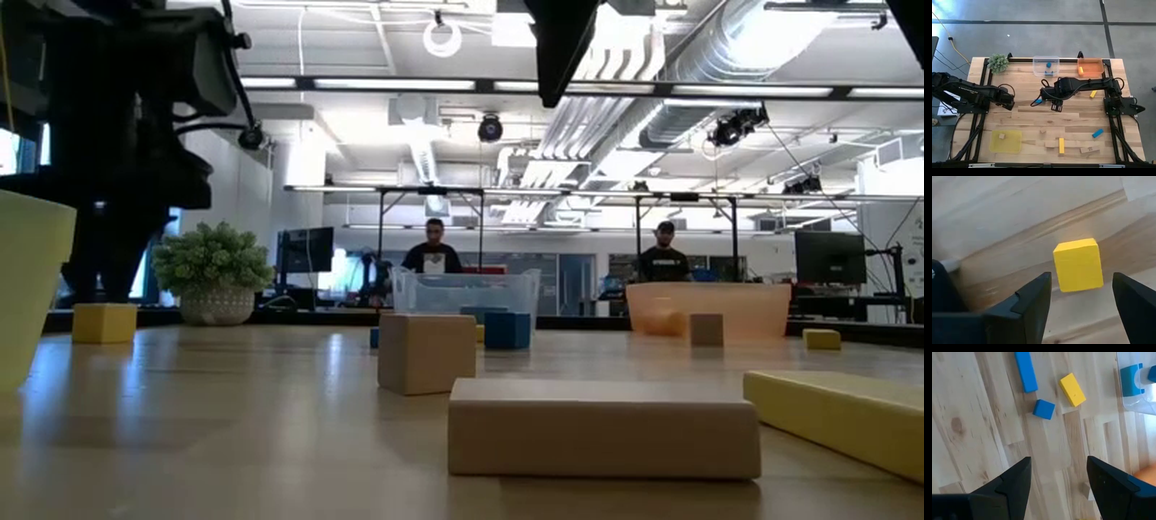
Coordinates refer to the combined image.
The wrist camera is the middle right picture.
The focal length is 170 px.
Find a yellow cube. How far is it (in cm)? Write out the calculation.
Pixel: (1078, 265)
Endpoints: (1055, 268), (1100, 262)
Span in pixels = sqrt((1100 - 1055)^2 + (268 - 262)^2) = 45 px
True span: about 2.9 cm
Distance from the camera = focal length * true span / span in pixels = 170 * 2.9 / 45 = 11.0 cm
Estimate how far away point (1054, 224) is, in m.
0.13
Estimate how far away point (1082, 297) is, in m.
0.15
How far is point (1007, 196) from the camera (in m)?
0.13
